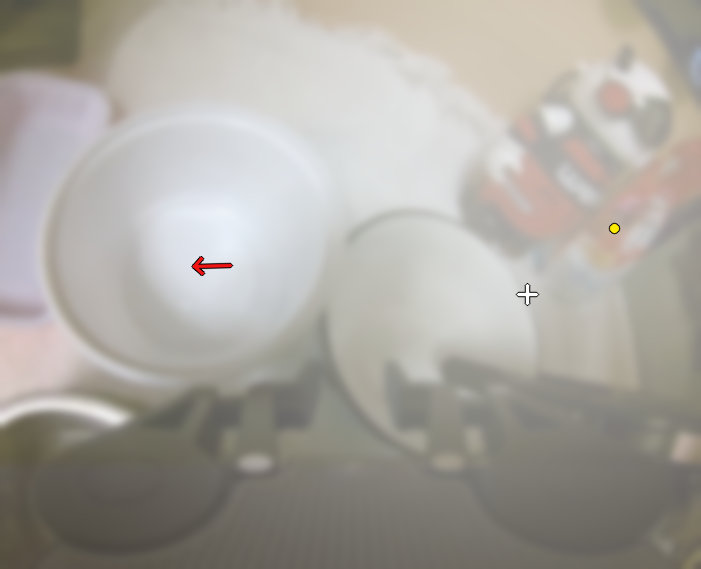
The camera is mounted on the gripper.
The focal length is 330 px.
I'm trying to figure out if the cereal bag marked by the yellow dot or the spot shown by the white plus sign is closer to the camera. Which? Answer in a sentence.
In this photo, of the cereal bag marked by the yellow dot and the spot shown by the white plus sign, the one closer to the camera is the cereal bag marked by the yellow dot.
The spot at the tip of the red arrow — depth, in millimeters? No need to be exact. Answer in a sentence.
The distance between the lens and the spot at the tip of the red arrow is 195 mm.
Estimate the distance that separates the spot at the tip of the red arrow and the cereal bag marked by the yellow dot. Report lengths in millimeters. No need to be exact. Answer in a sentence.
The actual distance between the spot at the tip of the red arrow and the cereal bag marked by the yellow dot is close to 332 mm.
